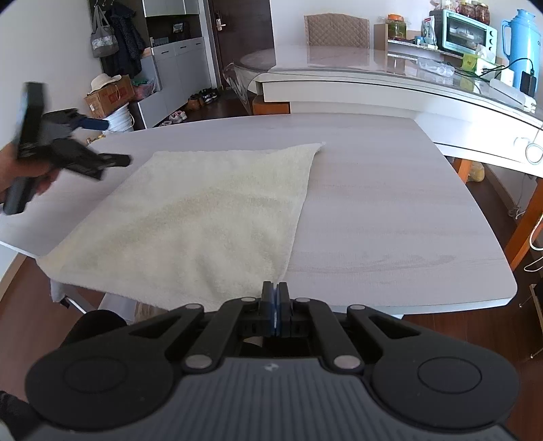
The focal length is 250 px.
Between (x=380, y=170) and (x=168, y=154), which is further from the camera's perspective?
(x=168, y=154)

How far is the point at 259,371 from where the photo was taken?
50 millimetres

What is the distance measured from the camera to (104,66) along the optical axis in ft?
5.126

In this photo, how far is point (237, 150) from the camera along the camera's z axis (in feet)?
1.173

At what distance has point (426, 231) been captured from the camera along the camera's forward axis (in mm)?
206

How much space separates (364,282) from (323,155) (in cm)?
19.7

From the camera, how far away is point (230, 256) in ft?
0.688

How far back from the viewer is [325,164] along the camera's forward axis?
30.5 centimetres

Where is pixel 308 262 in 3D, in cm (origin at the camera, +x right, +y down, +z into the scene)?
(2.8, 2.7, 19.8)

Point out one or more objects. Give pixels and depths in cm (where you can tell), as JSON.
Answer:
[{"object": "teal toaster oven", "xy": [468, 32]}, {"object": "cream towel", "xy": [190, 217], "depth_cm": 25.3}, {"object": "pale table", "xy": [390, 221], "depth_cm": 22.1}]

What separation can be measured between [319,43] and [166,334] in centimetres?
176.1

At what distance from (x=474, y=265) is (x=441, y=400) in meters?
0.199

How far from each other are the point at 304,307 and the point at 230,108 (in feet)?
9.243

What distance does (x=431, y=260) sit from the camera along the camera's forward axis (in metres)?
0.182

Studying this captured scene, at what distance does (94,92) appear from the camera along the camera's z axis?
140.9 centimetres

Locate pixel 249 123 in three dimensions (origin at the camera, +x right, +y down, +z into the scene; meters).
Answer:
(-0.043, -0.192, 0.434)

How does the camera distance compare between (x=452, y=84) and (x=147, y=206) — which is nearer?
(x=147, y=206)

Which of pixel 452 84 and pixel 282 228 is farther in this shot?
pixel 452 84
